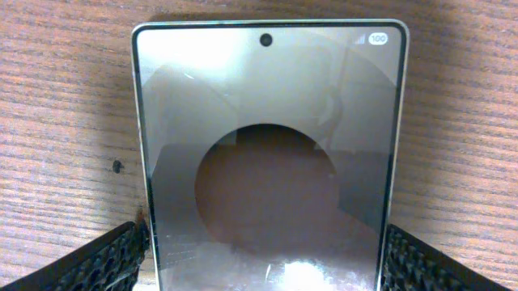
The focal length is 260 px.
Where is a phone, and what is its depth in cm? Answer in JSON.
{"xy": [269, 97], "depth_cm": 8.2}
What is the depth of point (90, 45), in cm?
8.2
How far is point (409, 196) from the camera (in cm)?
9.3
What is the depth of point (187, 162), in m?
0.087
